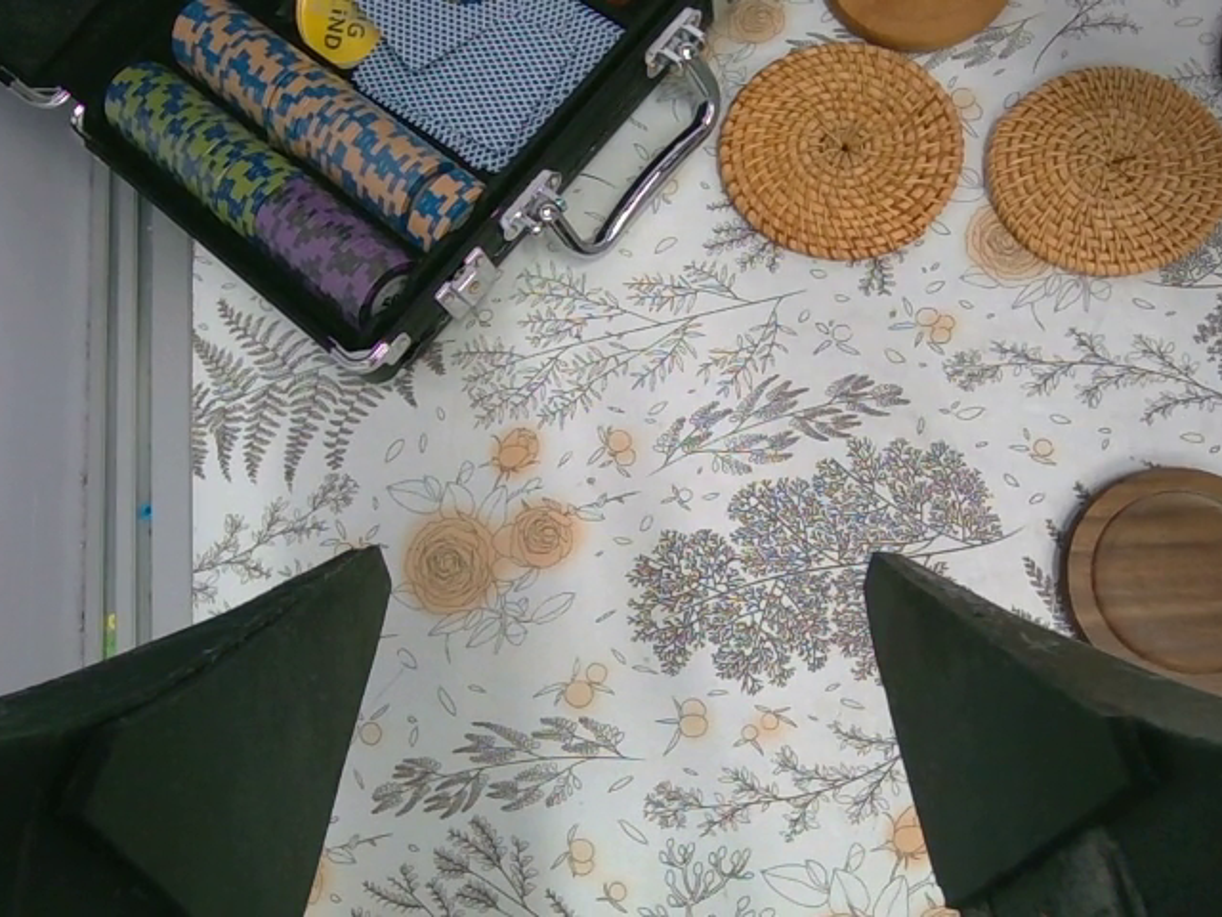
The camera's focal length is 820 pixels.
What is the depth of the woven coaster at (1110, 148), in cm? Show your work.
Actual size ~ 9.7 cm
Edges: (1031, 94), (1190, 253)
Size in pixels = sqrt((1190 - 1031)**2 + (253 - 94)**2) = 225 px
Distance = focal length * actual size / size in pixels = 820 * 9.7 / 225 = 35.4 cm
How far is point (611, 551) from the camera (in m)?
0.344
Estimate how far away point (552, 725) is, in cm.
33.3
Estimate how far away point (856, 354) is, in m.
0.350
